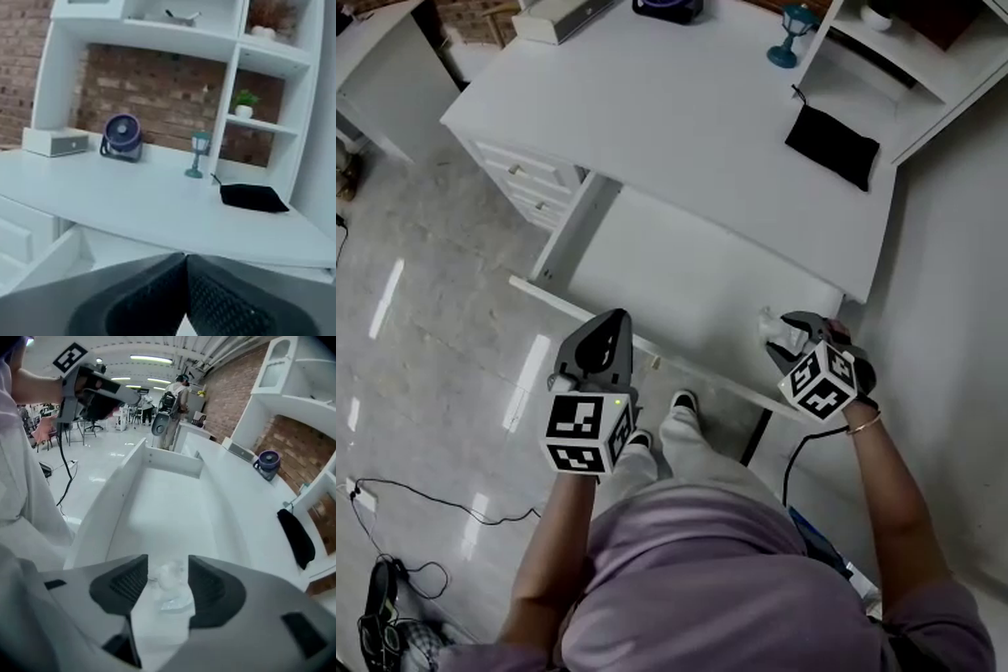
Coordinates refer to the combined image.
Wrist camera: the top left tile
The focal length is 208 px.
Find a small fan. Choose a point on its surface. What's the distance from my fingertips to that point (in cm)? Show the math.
Where the fingertips would meet: at (197, 248), depth: about 11.0 cm
Small fan: at (123, 136), depth: about 82.3 cm
Forward = object depth - fingertip depth = 82.3 - 11.0 = 71.3 cm
Right of the fingertips: about -24.6 cm
Down from the fingertips: about -12.0 cm
Total distance = sqrt(forward^2 + right^2 + down^2) = sqrt(71.3^2 + (-24.6)^2 + (-12.0)^2) = 76.4 cm
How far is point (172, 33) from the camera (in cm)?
68.1
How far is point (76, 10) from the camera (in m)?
0.62
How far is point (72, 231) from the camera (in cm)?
37.1
